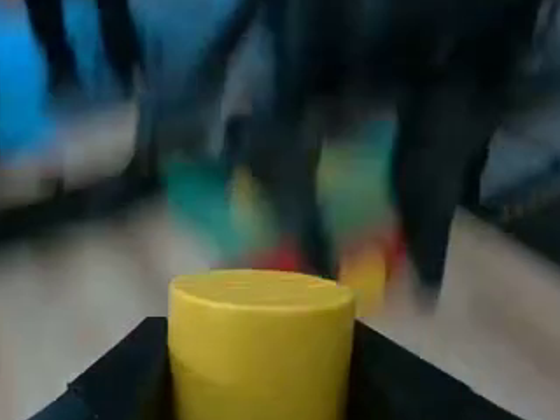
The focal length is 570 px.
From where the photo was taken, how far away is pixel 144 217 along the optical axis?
487mm

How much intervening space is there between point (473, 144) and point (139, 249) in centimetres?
28.5

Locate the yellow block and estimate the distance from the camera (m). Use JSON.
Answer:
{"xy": [259, 363], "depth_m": 0.078}

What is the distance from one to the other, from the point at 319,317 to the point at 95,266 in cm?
38.3

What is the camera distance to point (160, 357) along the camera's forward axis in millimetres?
82

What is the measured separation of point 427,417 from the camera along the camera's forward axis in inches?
2.72

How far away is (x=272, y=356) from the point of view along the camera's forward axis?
78 millimetres

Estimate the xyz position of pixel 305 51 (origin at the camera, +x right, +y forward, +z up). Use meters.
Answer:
(0.009, 0.230, 0.062)

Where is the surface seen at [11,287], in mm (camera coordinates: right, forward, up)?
(-207, 409, -59)

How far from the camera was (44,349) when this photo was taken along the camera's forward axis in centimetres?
35.9

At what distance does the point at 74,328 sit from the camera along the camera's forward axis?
1.237 ft

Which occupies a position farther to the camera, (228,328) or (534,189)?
(534,189)

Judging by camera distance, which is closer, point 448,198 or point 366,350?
point 366,350

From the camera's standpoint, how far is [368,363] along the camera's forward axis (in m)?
0.086

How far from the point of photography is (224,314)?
79 millimetres

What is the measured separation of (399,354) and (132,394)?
0.138ft

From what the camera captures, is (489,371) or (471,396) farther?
(489,371)

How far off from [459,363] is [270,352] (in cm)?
30.9
